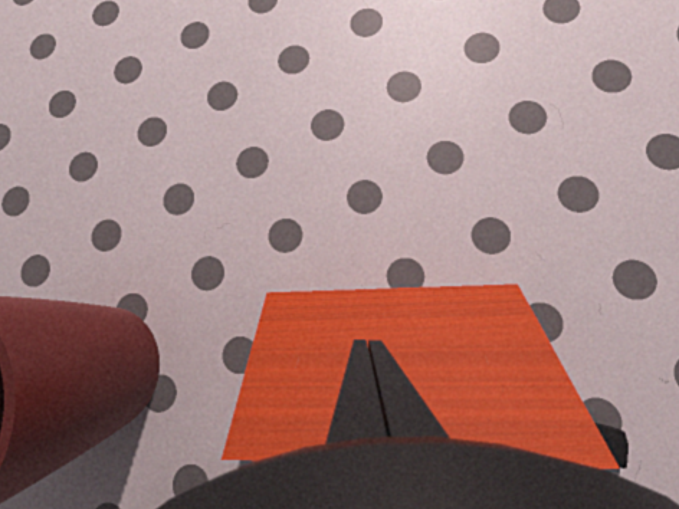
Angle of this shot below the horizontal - 80 deg
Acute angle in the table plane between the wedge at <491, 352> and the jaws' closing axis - 4 deg
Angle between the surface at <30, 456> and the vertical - 1 deg
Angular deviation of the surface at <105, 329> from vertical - 5 deg
